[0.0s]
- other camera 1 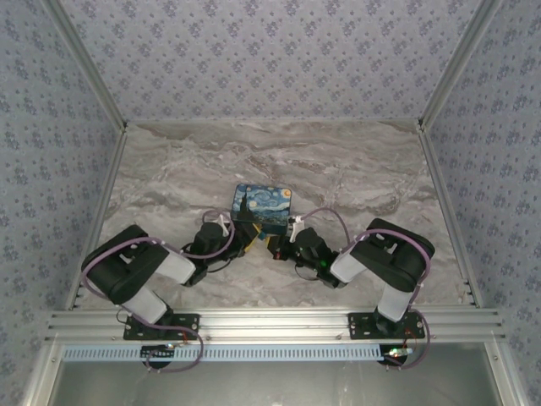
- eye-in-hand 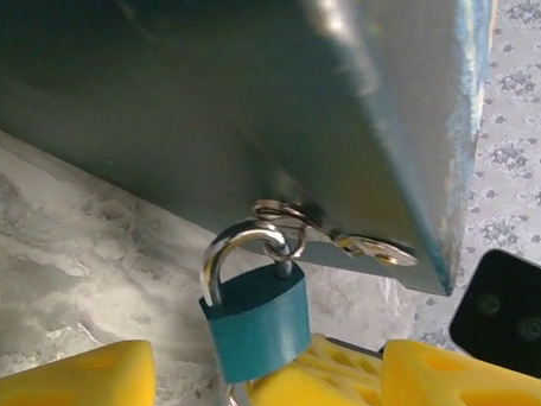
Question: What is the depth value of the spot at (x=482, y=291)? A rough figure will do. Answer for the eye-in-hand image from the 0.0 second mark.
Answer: roughly 17 cm

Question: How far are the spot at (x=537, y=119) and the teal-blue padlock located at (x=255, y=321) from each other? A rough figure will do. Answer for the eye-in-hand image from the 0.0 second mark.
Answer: roughly 72 cm

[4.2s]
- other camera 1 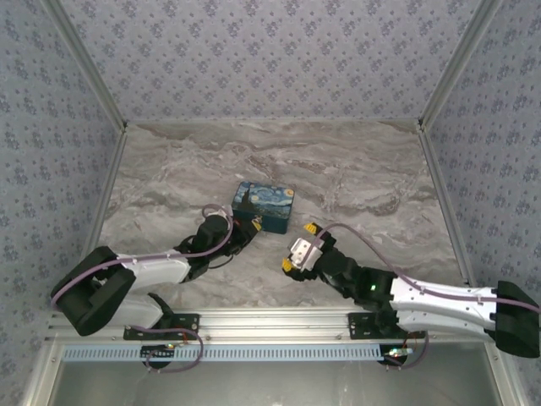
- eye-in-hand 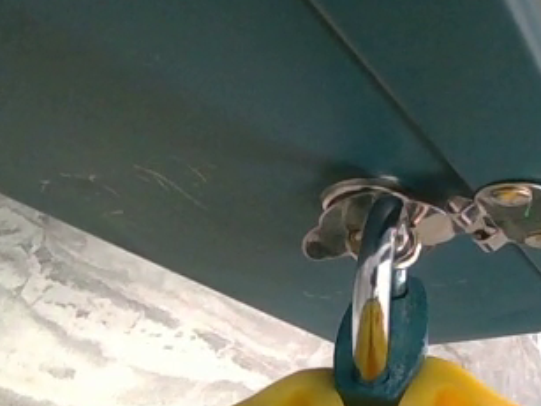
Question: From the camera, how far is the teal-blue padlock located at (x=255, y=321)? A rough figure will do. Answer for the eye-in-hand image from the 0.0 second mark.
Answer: roughly 10 cm

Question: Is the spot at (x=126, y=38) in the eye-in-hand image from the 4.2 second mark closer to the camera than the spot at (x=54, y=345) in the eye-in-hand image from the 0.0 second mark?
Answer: yep

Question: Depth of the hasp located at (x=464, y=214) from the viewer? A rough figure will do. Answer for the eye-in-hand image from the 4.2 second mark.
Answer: roughly 9 cm

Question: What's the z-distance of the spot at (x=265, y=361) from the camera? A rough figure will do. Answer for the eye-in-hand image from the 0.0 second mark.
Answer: roughly 10 cm

